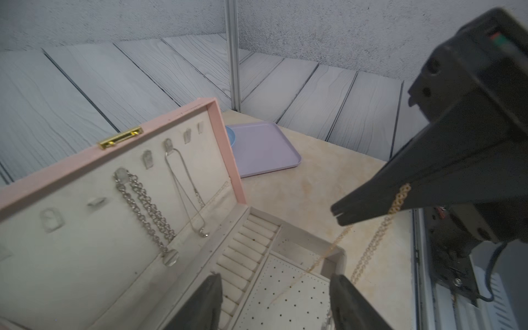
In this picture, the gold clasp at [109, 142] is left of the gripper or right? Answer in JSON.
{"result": "left"}
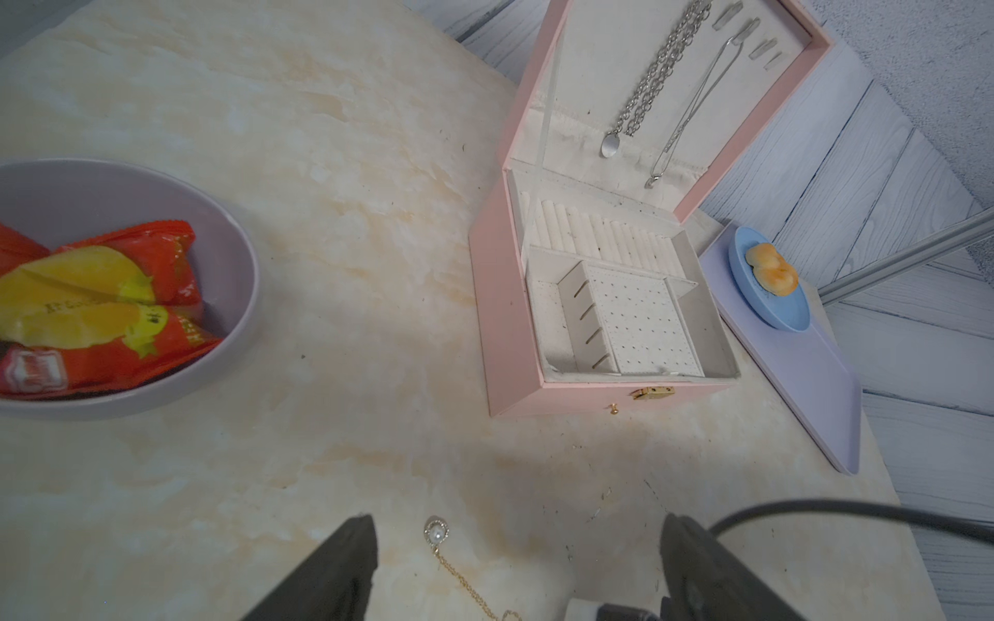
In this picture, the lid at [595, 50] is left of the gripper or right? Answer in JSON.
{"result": "right"}
